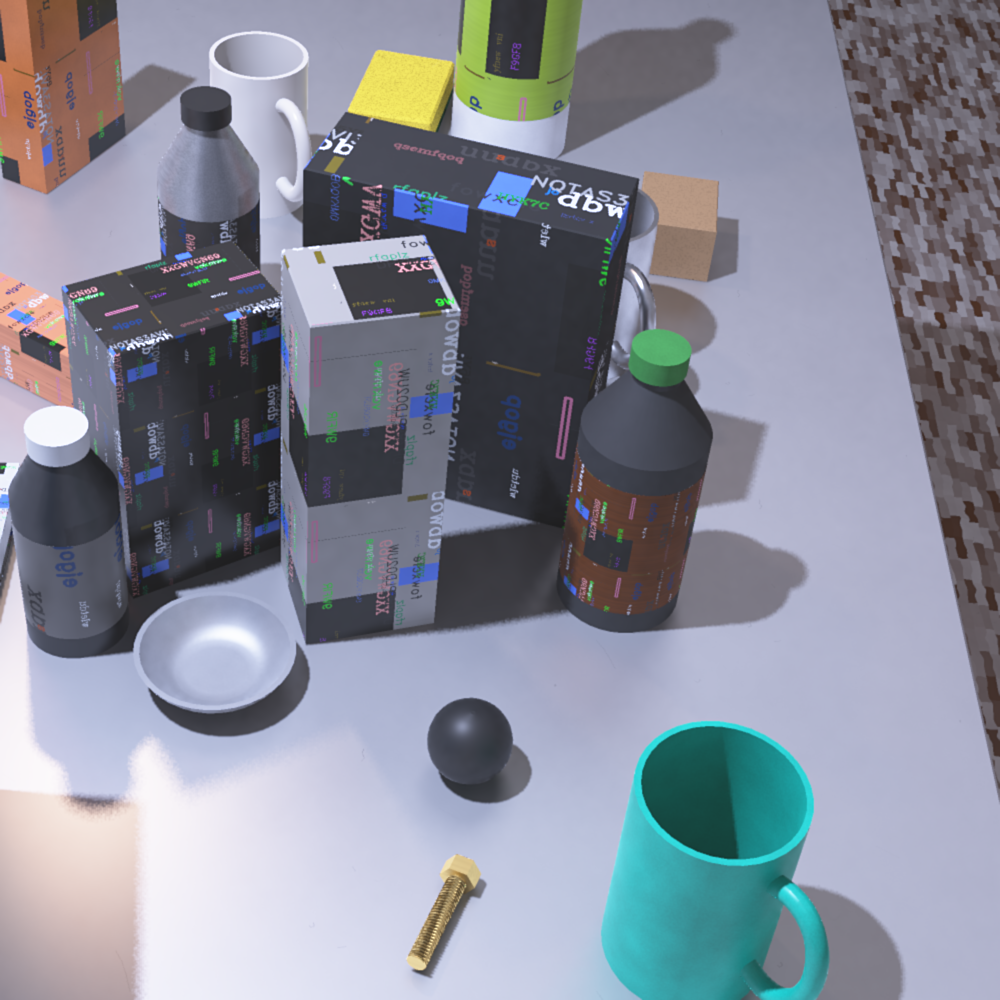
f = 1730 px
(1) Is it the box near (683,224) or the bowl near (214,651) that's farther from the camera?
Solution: box
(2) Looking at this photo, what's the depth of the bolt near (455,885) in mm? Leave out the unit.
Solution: 810
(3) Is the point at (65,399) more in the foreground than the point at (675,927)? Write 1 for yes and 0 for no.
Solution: 0
